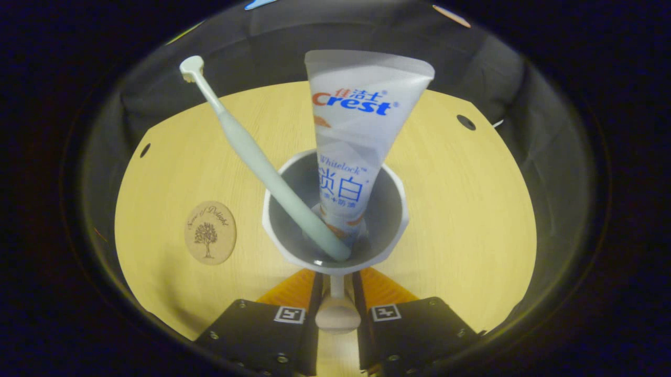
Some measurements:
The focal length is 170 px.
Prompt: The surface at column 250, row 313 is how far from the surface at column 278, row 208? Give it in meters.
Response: about 0.067 meters

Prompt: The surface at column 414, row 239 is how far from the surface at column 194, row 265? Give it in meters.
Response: about 0.268 meters

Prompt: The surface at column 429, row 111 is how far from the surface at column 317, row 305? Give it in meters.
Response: about 0.396 meters

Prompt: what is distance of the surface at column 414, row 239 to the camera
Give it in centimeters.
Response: about 17.4 centimeters

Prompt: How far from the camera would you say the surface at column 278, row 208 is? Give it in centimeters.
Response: about 9.3 centimeters

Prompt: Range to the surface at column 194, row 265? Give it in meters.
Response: about 0.150 meters

